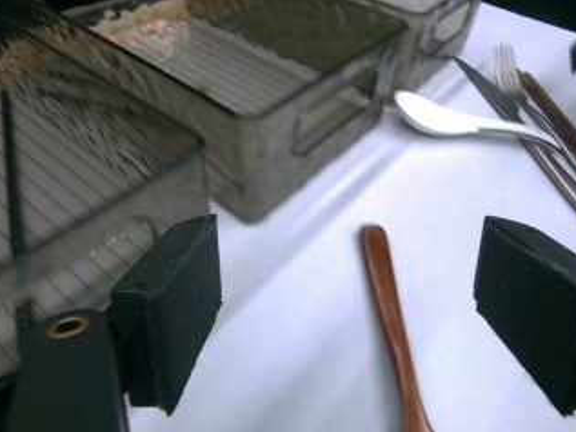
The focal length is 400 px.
the brown wooden spoon seen at (x=389, y=316) vs the surface at (x=487, y=175) farther - the surface at (x=487, y=175)
the surface at (x=260, y=160) vs the surface at (x=547, y=285) farther - the surface at (x=260, y=160)
the surface at (x=186, y=394) vs the surface at (x=406, y=178) farther - the surface at (x=406, y=178)
the surface at (x=222, y=75) vs the surface at (x=524, y=182) farther - the surface at (x=222, y=75)
true distance the brown wooden spoon seen at (x=389, y=316) to the surface at (x=406, y=178) - 111mm
